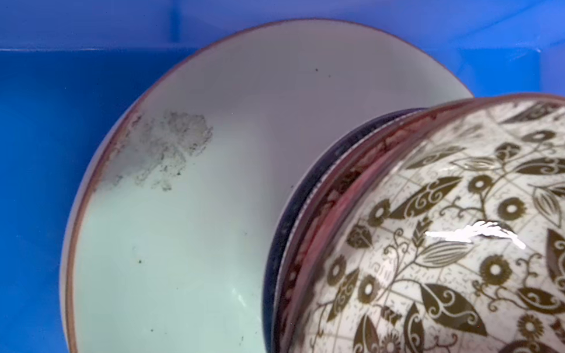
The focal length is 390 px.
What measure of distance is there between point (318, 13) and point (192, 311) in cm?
12.2

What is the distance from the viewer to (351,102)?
0.18 m

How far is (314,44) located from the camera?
166 mm

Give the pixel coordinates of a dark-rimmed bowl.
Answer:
(303, 186)

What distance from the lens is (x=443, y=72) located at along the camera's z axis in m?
0.17

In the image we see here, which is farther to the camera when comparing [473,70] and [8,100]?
[473,70]

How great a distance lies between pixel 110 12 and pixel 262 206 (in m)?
0.09

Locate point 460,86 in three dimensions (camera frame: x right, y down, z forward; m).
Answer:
(0.086, -0.040, 0.175)

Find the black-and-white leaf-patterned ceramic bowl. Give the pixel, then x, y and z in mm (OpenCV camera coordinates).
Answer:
(478, 276), at (73, 35, 136)

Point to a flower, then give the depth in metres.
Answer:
[170, 139], 0.161 metres

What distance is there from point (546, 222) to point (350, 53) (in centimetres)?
10.2

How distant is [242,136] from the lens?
6.72 inches

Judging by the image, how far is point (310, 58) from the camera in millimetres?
168

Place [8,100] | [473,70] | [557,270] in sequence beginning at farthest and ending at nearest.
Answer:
[473,70], [8,100], [557,270]

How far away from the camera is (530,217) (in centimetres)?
12.1

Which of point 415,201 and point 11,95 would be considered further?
point 11,95

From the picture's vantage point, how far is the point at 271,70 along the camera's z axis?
0.541ft

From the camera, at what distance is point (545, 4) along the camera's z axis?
0.519ft

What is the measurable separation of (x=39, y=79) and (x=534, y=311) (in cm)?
21.0

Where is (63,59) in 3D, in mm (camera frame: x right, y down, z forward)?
(-89, -46, 183)
